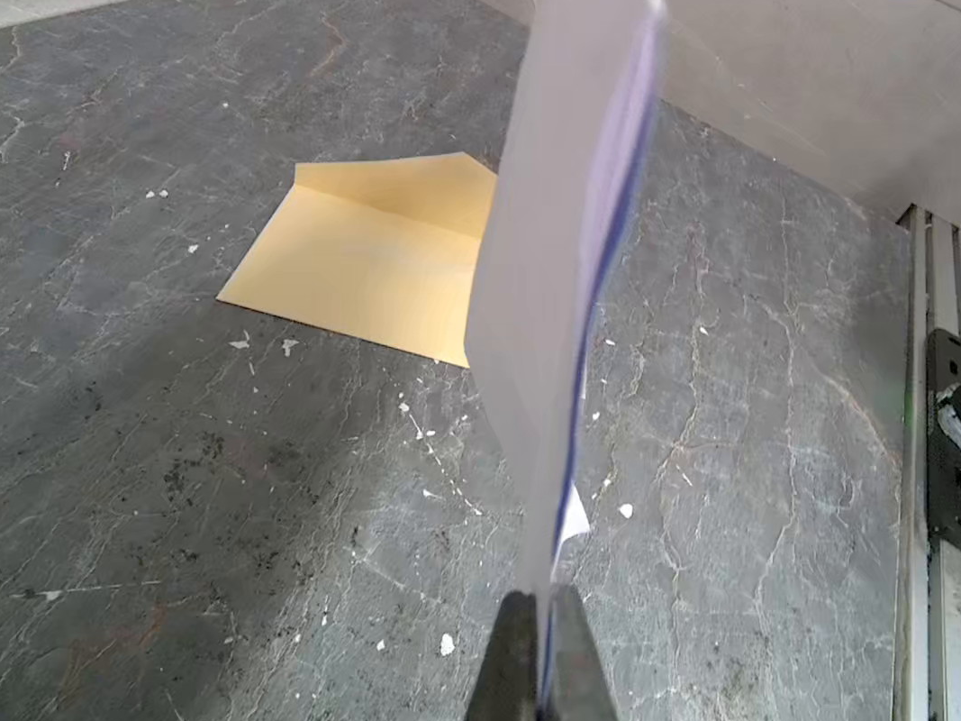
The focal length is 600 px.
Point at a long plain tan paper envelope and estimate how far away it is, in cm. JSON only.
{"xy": [358, 263], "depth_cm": 39.2}
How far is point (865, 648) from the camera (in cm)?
30.9
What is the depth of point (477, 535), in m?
0.29
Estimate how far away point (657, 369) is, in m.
0.40
